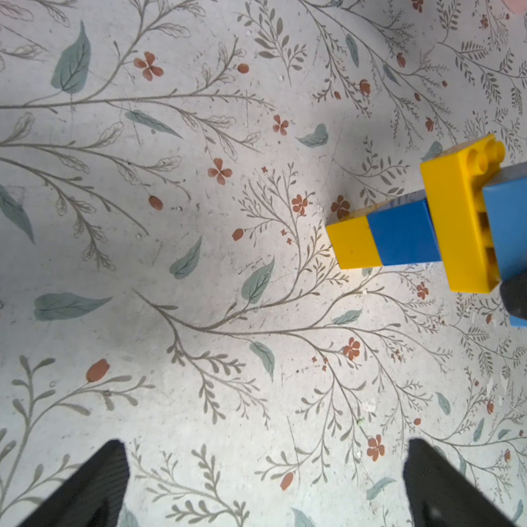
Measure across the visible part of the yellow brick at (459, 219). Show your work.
Actual span ≈ 6.0 cm
Endpoints: (457, 290), (463, 143)
Span in the image = √((463 − 457)² + (290 − 143)²) = 147 px
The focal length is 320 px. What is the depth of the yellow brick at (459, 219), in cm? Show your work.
Distance = focal length × actual span ÷ span in the image = 320 × 6.0 ÷ 147 = 13.1 cm
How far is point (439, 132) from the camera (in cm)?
29.2
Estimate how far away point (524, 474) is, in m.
0.338
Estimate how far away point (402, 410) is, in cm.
25.6
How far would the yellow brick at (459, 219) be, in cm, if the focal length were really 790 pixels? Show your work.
Distance = focal length × actual span ÷ span in the image = 790 × 6.0 ÷ 147 = 32.2 cm
